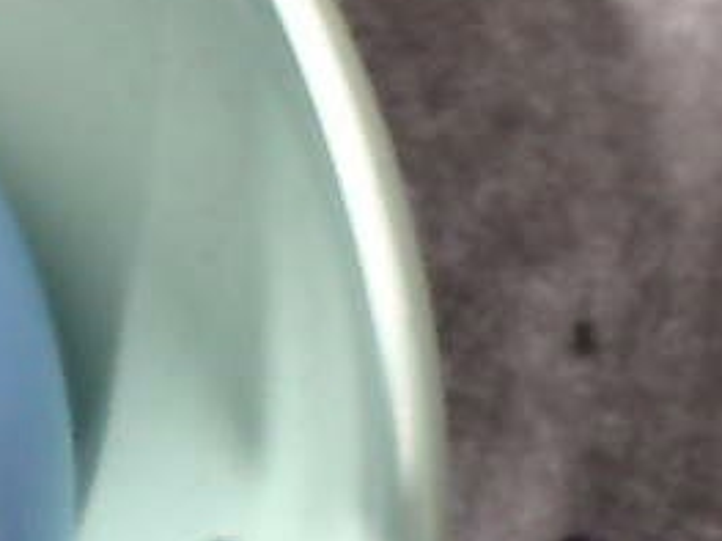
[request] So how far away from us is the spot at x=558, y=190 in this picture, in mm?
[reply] 120 mm.
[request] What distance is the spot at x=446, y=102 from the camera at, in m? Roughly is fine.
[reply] 0.12 m.
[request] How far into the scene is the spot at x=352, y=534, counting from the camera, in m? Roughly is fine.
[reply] 0.13 m.
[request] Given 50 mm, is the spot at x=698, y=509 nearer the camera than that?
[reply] No.
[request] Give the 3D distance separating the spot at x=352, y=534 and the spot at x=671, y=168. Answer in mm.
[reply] 51 mm.
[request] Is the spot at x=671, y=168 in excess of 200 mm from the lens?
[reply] No.
